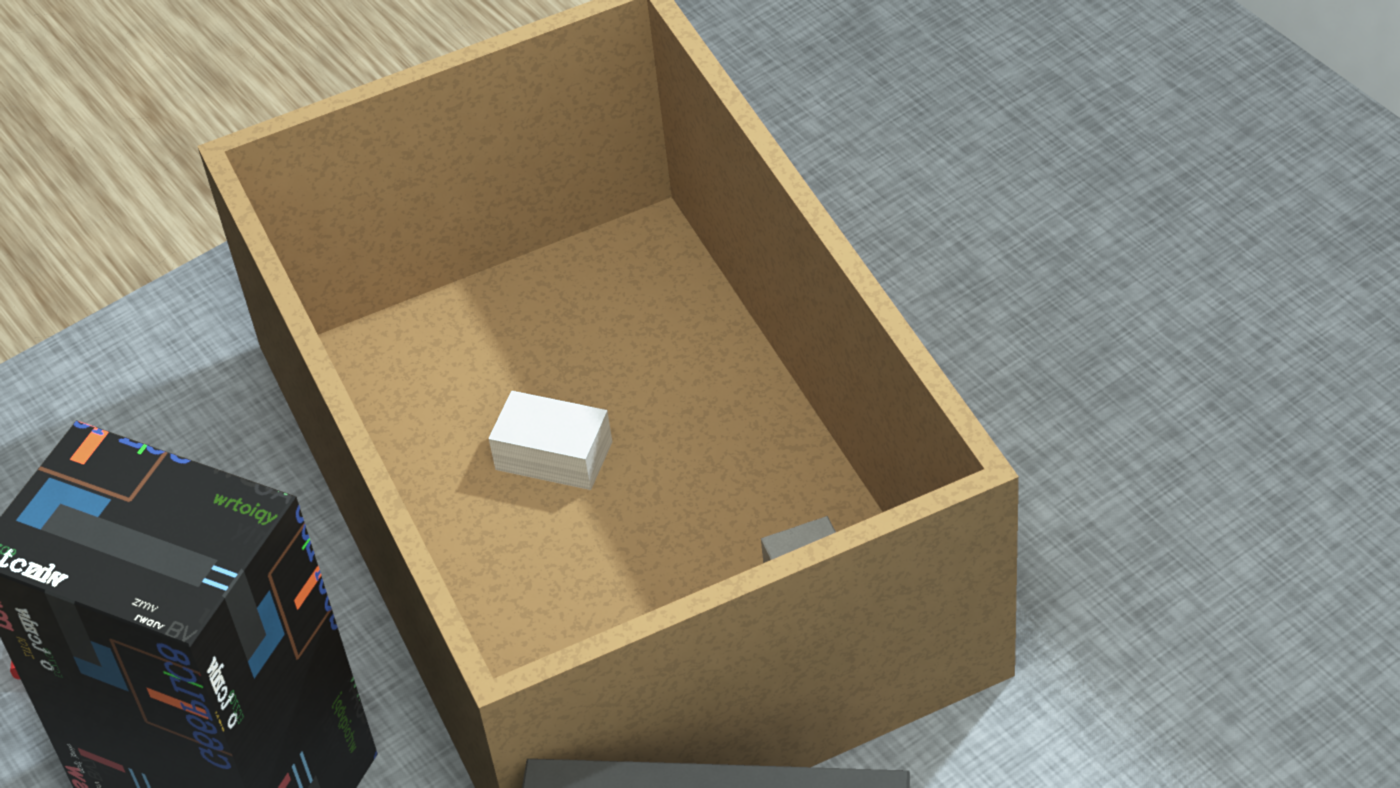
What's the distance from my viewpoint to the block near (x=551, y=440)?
The depth is 105.6 cm.

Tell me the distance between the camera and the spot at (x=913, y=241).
114.3 cm or so.

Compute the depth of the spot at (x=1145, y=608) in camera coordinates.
About 100.8 cm from the camera.

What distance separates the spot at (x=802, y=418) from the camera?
Roughly 107.9 cm.

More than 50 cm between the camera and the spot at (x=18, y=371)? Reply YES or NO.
YES.

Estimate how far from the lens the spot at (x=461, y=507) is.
Roughly 106.3 cm.

